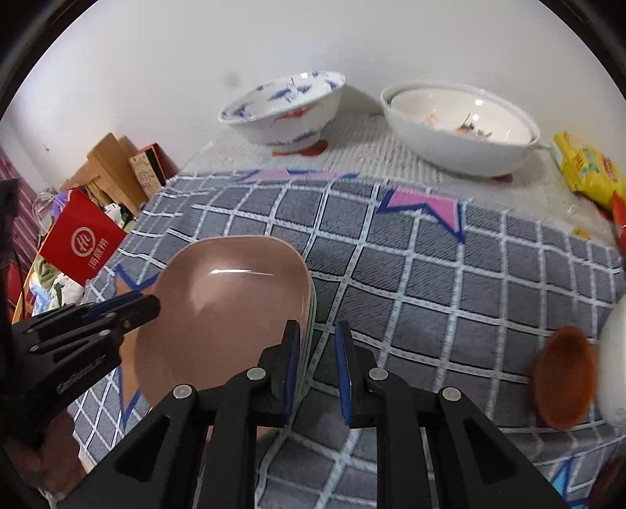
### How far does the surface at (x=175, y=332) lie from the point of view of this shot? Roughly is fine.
About 0.16 meters.

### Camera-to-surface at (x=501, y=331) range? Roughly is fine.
About 0.13 meters.

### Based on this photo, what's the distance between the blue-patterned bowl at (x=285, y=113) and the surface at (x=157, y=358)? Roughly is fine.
About 0.26 meters.

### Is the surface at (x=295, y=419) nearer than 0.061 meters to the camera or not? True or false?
False.

